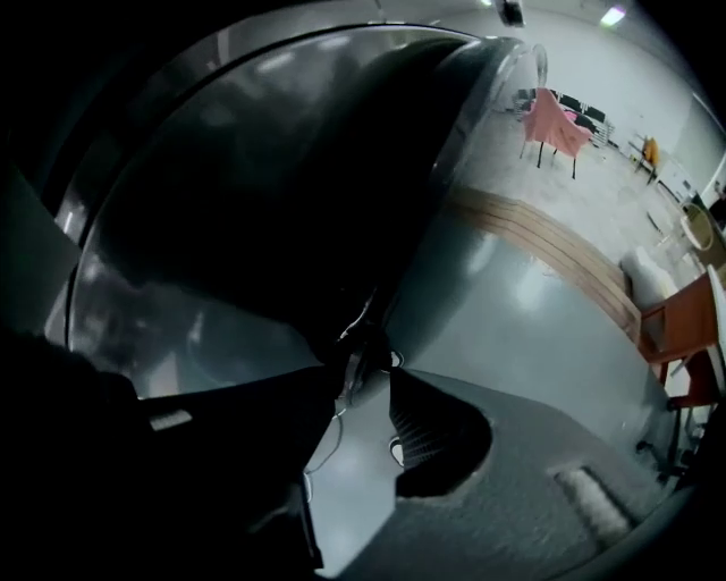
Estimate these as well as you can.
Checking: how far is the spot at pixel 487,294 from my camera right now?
Looks like 59.9 cm.
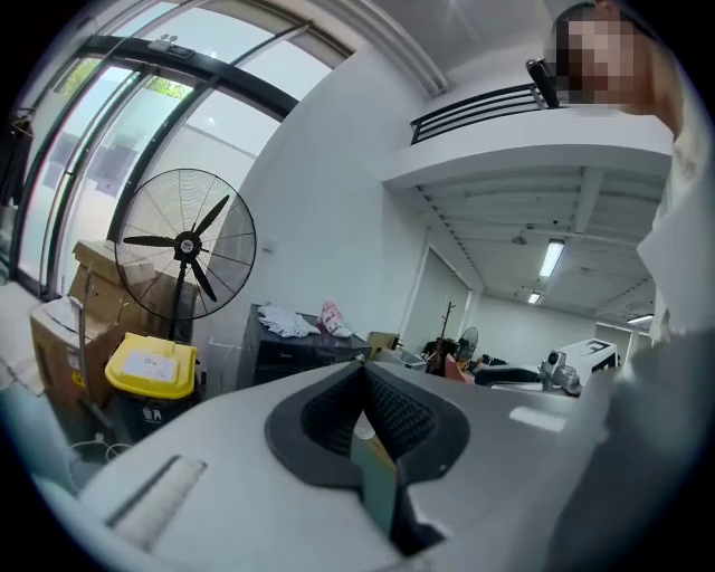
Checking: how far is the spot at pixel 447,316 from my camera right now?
Looks like 258.2 cm.
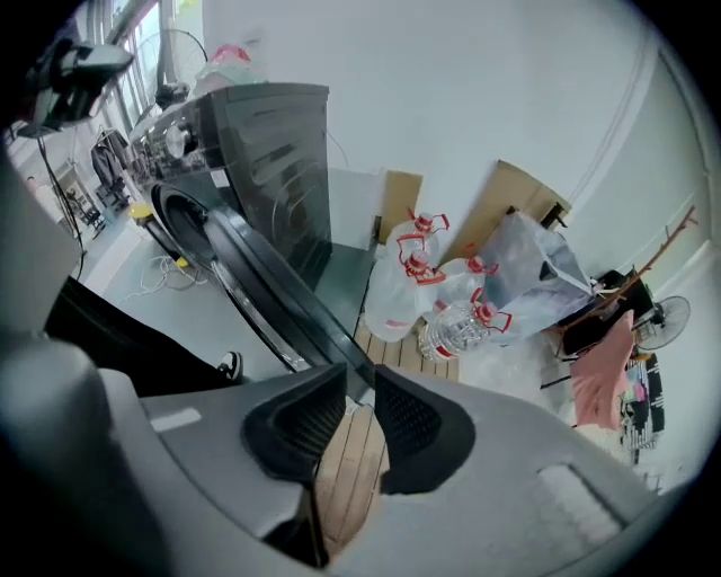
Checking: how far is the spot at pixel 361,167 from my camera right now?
Looks like 82.2 cm.
